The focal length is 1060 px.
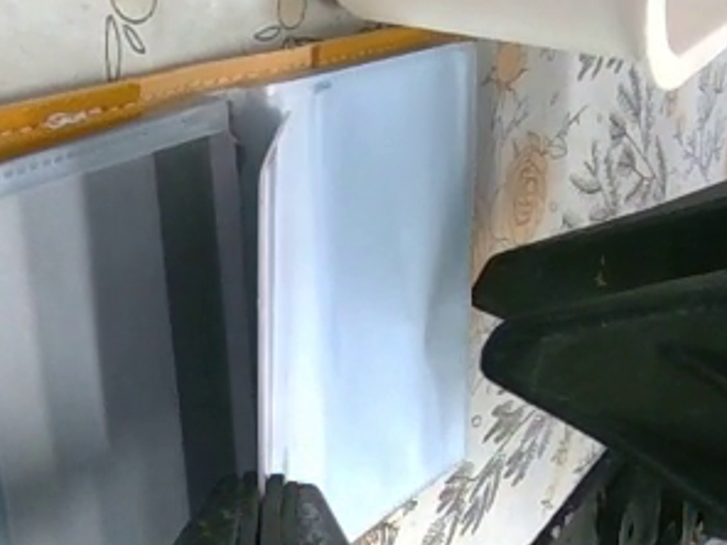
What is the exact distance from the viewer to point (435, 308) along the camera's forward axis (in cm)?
23.1

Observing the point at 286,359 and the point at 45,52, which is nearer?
the point at 45,52

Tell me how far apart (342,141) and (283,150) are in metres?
0.020

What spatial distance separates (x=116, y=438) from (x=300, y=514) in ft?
0.129

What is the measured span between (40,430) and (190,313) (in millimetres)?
32

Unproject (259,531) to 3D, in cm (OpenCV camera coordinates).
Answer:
(-1.2, 2.9, 11.6)

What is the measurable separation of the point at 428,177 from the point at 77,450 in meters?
0.102

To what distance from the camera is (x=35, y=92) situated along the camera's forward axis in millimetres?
141

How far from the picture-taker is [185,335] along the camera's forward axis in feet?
0.522

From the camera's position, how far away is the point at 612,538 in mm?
373

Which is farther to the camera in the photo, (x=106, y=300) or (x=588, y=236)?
(x=588, y=236)

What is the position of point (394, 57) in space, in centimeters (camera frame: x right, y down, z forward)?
(0.5, -4.0, 20.4)

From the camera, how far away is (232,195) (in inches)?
6.55

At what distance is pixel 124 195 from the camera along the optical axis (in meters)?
0.145

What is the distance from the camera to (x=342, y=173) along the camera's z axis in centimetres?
19.2

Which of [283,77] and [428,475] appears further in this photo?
[428,475]

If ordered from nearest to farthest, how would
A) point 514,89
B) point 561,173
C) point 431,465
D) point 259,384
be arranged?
1. point 259,384
2. point 431,465
3. point 514,89
4. point 561,173

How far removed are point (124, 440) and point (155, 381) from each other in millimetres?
10

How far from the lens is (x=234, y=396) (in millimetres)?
171

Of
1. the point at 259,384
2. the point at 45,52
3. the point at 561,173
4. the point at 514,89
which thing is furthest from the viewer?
the point at 561,173

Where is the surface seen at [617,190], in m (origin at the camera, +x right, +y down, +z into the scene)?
(0.080, -0.025, 0.346)

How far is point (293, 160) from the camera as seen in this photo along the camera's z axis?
0.178m

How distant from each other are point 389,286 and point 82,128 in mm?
83
